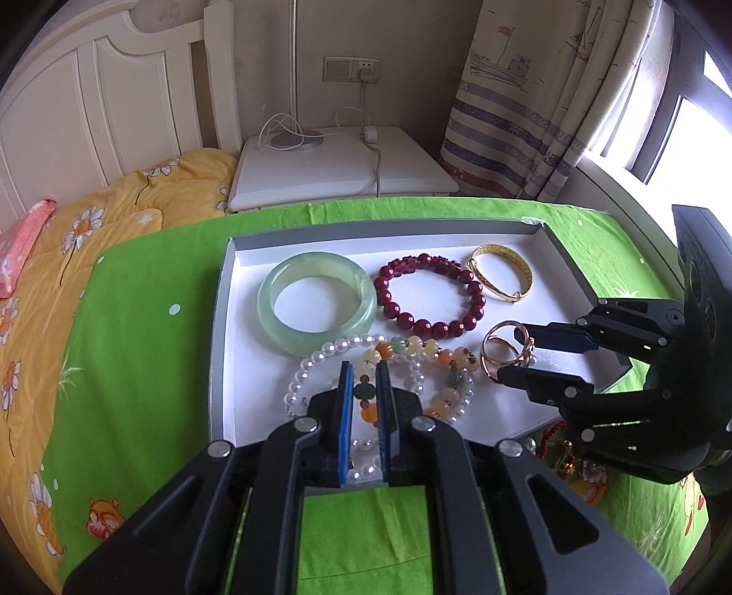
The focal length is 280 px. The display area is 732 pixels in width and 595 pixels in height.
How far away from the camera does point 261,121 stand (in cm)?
70.7

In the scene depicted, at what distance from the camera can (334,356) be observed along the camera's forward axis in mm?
159

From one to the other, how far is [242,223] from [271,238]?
7.0 cm

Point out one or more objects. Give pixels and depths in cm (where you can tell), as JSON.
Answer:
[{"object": "multicoloured bead strand", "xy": [439, 353]}, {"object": "jade bangle", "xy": [316, 268]}, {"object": "red bead bracelet", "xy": [478, 300]}, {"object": "pearl strand", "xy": [298, 380]}, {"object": "white nightstand", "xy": [339, 160], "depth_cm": 62.9}, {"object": "grey-rimmed white tray", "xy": [221, 321], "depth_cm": 15.6}]

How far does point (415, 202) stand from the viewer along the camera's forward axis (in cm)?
28.4

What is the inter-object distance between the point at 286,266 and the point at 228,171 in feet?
2.016

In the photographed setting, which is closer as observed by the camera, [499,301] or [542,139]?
[499,301]

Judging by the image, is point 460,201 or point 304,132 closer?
point 460,201

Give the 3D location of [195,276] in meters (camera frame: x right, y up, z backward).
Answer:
(-0.141, 0.021, -0.204)

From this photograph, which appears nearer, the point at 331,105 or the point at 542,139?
the point at 542,139

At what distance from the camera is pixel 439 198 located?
0.296 meters

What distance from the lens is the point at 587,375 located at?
0.175 metres

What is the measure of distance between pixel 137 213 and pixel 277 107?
1.679 ft

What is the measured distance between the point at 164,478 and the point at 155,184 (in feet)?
2.428

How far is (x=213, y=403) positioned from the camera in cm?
12.1

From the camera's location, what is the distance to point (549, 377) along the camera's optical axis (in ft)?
0.428

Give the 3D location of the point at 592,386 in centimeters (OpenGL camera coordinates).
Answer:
(12.5, -4.7, -11.3)

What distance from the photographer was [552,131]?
0.448 meters
